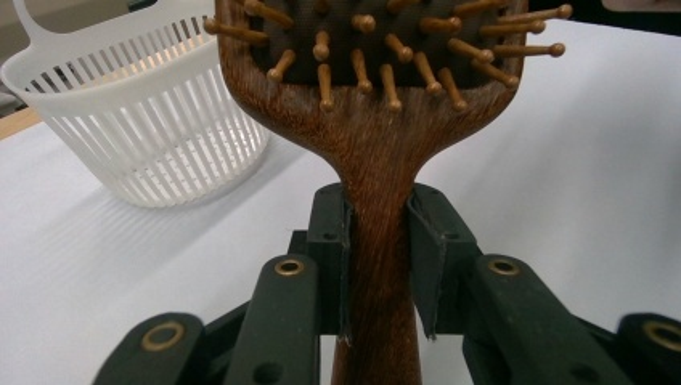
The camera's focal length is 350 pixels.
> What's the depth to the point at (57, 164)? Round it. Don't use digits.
Twenty-eight centimetres.
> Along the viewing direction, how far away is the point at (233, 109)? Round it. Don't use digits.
Twenty-two centimetres.
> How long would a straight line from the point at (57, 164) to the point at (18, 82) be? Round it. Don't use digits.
Eleven centimetres.
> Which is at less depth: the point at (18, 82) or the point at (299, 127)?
The point at (299, 127).
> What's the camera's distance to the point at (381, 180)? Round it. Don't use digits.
Nine centimetres.
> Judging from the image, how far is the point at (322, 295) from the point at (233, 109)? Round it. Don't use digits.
Seventeen centimetres.
